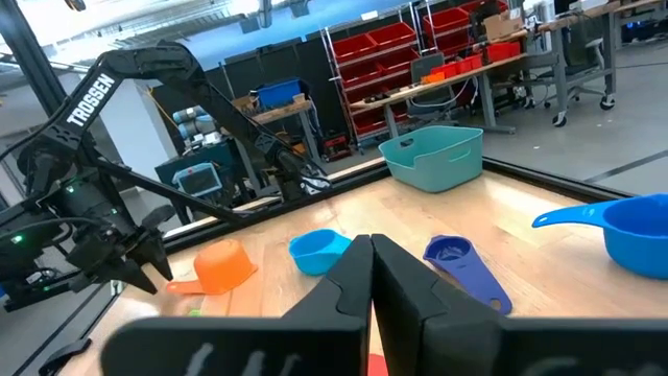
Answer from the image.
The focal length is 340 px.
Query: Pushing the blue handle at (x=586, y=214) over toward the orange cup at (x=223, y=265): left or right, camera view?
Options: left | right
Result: left
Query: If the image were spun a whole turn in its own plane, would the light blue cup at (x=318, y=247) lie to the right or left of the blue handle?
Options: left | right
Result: left
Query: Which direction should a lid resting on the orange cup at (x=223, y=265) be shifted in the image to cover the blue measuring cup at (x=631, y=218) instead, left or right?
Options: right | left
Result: right
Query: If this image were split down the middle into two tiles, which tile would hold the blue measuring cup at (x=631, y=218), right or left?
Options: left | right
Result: right
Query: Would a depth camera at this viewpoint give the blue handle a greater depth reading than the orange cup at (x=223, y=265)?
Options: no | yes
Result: no
